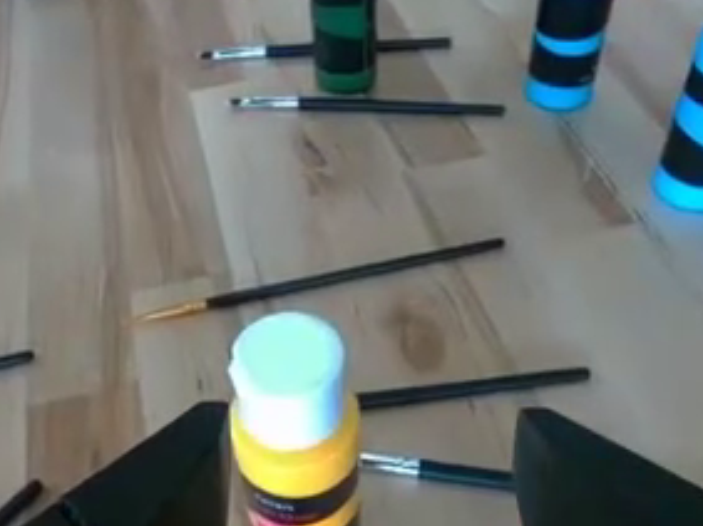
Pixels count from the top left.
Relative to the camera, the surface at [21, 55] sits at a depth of 476 millimetres.
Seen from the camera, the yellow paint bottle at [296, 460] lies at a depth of 192 millimetres.
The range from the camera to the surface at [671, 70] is 440 millimetres.
